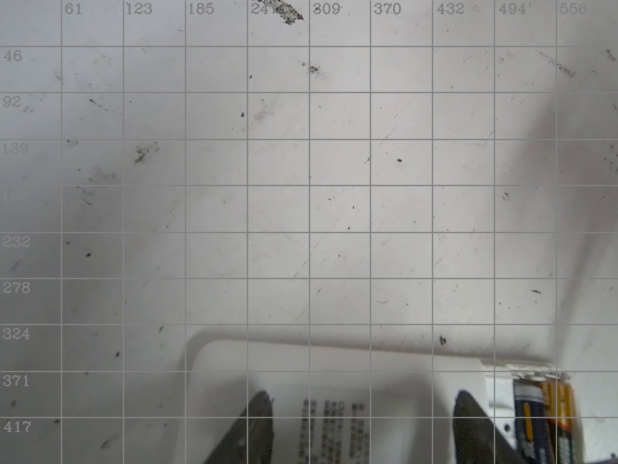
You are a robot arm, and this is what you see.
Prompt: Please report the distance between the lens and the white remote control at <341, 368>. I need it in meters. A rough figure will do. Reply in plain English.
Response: 0.11 meters.

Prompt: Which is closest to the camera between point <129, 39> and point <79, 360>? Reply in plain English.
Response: Point <79, 360>, it seems.

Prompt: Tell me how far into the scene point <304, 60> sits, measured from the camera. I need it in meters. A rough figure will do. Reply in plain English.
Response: The depth is 0.16 meters.

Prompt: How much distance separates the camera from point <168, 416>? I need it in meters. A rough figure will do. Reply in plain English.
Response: About 0.12 meters.

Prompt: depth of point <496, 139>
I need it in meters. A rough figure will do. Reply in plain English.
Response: Maybe 0.14 meters.

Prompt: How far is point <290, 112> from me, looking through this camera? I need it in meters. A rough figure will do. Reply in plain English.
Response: Roughly 0.15 meters.

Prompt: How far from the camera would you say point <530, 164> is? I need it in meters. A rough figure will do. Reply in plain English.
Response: Maybe 0.14 meters.

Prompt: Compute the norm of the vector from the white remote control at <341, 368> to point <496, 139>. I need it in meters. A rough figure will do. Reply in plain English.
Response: About 0.12 meters.

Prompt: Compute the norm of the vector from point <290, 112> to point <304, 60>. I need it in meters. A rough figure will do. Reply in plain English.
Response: About 0.03 meters apart.

